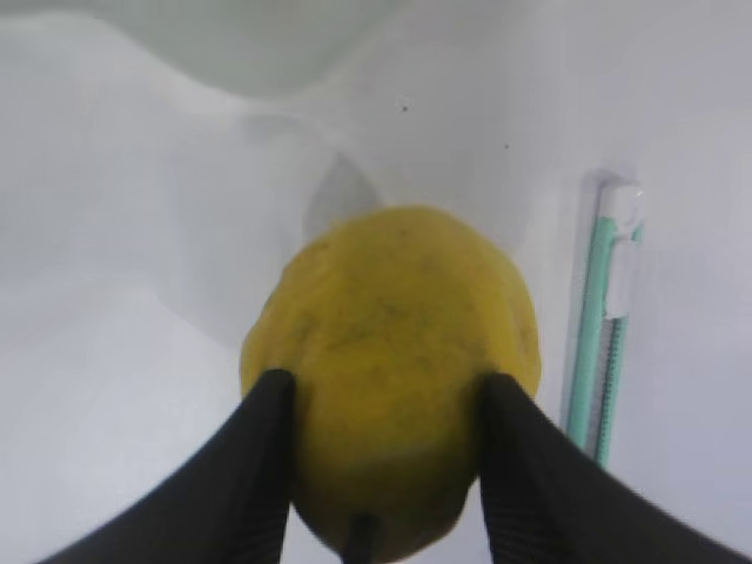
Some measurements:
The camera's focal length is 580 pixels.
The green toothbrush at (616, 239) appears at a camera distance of 206 millimeters.
